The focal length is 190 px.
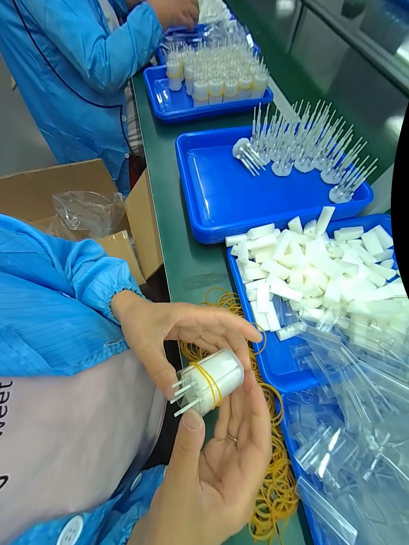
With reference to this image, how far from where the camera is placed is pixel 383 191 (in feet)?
1.126

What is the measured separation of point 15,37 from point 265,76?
785 mm

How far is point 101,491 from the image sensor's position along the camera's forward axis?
0.628 ft

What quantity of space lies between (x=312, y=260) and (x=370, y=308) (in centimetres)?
9.6

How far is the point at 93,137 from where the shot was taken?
2.704 ft

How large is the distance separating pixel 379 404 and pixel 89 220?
81.3cm

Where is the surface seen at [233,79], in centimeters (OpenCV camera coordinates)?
(7.5, -49.9, 49.2)

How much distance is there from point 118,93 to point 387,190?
35.13 inches

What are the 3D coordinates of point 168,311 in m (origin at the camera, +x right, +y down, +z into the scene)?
(-0.037, 0.040, 0.196)

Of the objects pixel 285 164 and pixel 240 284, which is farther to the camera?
pixel 285 164

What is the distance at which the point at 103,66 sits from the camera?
0.577 metres

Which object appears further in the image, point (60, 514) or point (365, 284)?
point (365, 284)

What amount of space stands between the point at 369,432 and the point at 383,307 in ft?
0.490

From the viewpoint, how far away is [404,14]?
0.936 metres

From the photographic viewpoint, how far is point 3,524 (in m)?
0.131

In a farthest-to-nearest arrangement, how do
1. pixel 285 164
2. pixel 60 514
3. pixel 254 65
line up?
pixel 254 65, pixel 285 164, pixel 60 514

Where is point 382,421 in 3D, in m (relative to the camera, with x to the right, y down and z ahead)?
(0.203, 0.171, 0.218)

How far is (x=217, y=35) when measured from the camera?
2.173 ft

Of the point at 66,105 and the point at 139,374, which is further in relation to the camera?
the point at 66,105

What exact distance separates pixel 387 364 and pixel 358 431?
9.1cm

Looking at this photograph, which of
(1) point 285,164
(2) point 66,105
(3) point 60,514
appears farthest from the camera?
(2) point 66,105

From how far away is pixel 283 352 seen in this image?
29.7 centimetres

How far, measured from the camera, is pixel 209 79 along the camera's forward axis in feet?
1.589
